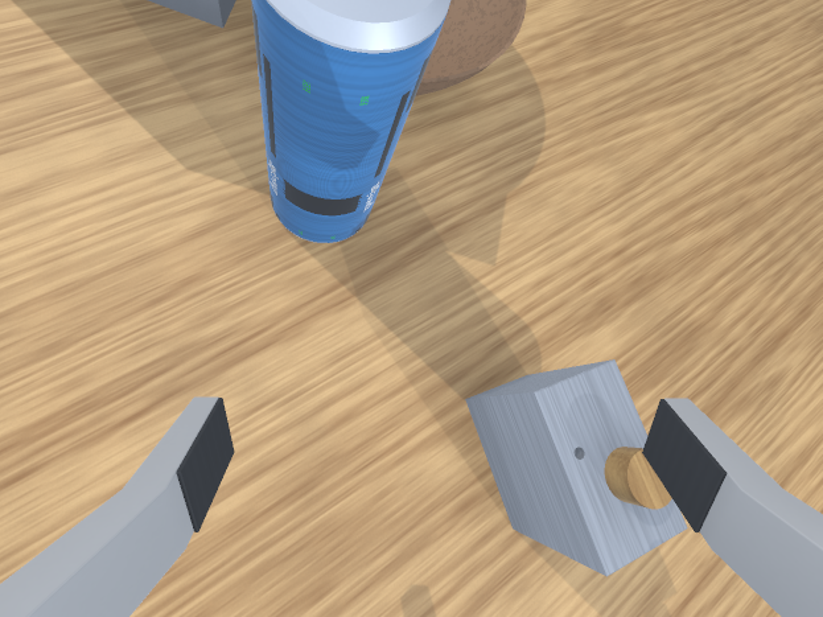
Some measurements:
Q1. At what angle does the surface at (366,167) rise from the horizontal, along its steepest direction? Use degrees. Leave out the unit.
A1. 90

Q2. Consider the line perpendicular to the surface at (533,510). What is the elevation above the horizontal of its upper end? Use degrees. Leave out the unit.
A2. 0

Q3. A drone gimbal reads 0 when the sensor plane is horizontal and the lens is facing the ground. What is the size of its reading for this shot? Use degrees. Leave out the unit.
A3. 20

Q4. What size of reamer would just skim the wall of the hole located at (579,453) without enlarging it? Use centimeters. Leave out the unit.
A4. 0.4

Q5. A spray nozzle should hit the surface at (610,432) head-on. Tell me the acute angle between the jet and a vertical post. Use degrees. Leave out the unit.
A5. 0

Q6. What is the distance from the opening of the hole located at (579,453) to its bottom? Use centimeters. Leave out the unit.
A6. 0.5

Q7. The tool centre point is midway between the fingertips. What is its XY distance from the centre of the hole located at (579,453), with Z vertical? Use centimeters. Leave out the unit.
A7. 7.1

